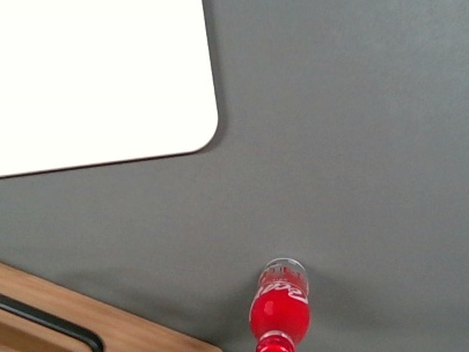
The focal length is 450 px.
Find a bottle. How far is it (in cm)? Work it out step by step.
Pixel: (279, 309)
Edge pixels: (249, 318), (309, 318)
Span in the image = 309 − 249 = 60 px
Physical span ≈ 4.8 cm
Distance = focal length × physical span ÷ span in the image = 450 × 4.8 ÷ 60 = 36.0 cm
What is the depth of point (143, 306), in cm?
49.0
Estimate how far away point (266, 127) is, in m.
0.450
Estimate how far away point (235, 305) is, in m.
0.485
